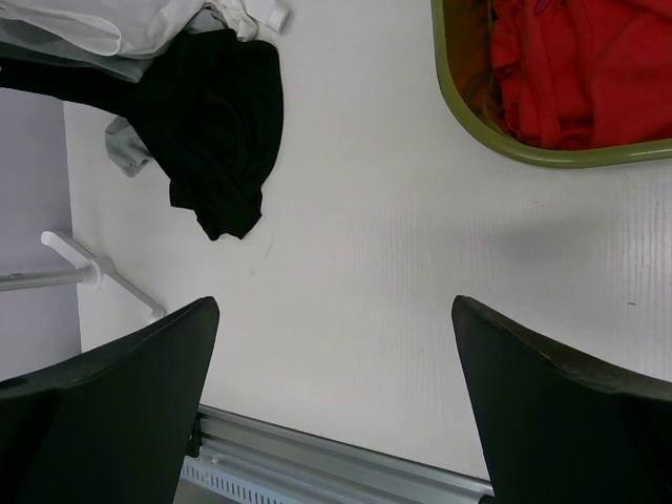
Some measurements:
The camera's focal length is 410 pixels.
Judging by depth only, is the green bin at [454, 95] nearer to the viewer than pixel [455, 484]?
1. No 2. Yes
=> 2. Yes
Judging by depth only, is pixel [69, 223] nearer to the viewer than pixel [489, 289]?
1. No 2. Yes
=> 1. No
Judging by depth only, is pixel [483, 438] nearer to the viewer than pixel [548, 76]?
1. No 2. Yes
=> 2. Yes
Judging by depth only, is pixel [559, 32] nearer to the viewer than pixel [483, 217]?
1. No 2. Yes
=> 2. Yes
